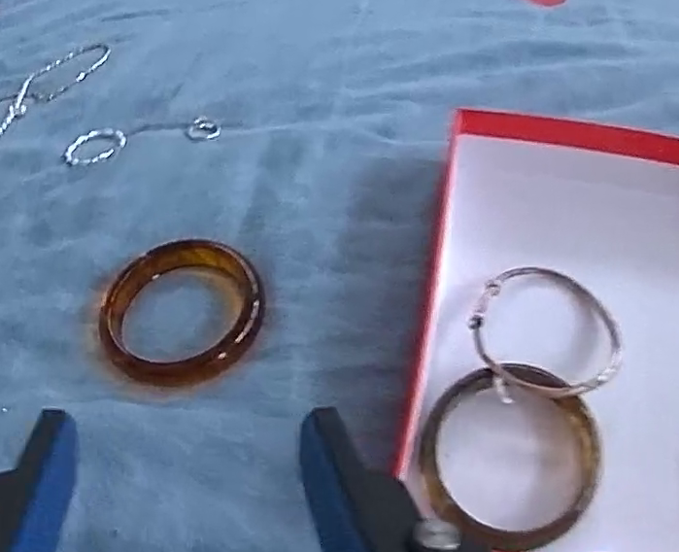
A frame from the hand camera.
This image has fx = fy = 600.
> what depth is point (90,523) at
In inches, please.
Seen from the camera, point (90,523) lies at a depth of 8.1 in.
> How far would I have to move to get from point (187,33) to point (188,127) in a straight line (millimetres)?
Taking depth into account, point (187,33) and point (188,127) are 126 mm apart.
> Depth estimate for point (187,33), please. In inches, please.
Point (187,33) is at a depth of 16.6 in.
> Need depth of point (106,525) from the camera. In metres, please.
The camera sees point (106,525) at a depth of 0.205 m.
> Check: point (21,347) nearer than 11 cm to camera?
no
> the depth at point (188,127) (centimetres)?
From where the picture was taken, point (188,127) is about 34.6 cm away.
